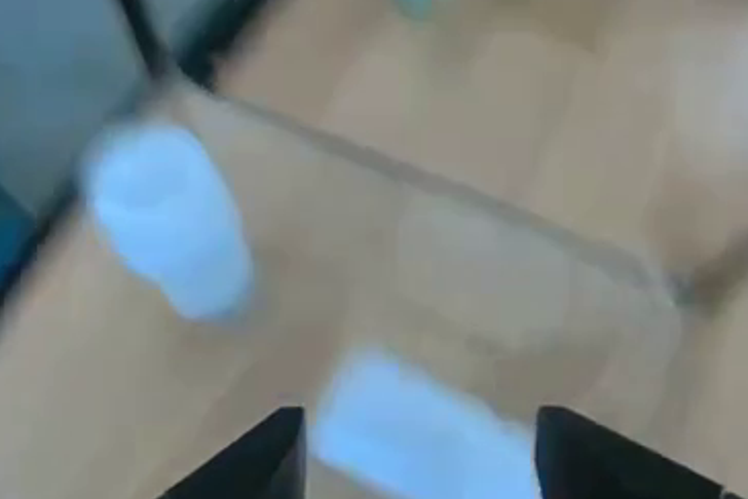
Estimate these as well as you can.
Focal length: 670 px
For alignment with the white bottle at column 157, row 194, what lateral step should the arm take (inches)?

Left 2.4 inches.

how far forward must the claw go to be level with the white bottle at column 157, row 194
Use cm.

6.4 centimetres.

